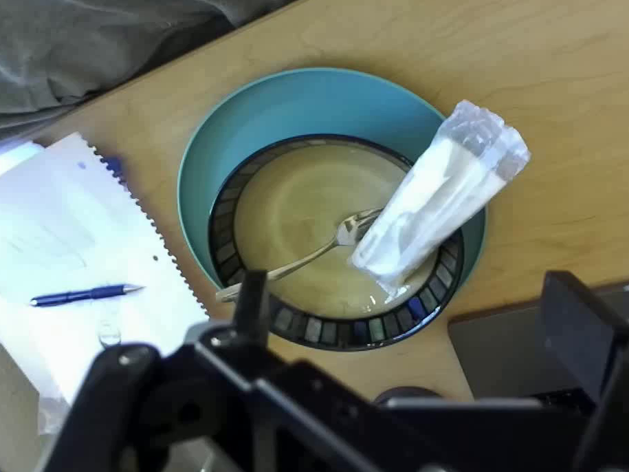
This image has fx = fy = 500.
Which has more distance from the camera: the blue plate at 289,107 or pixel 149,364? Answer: I think the blue plate at 289,107.
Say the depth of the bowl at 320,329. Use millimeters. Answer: I'd say 452 millimeters.
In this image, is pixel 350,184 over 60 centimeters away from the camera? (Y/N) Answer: N
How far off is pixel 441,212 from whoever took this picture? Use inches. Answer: Estimated at 13.7 inches.
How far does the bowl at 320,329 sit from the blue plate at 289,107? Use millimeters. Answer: Somewhere around 195 millimeters.
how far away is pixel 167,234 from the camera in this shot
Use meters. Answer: About 0.490 meters from the camera.
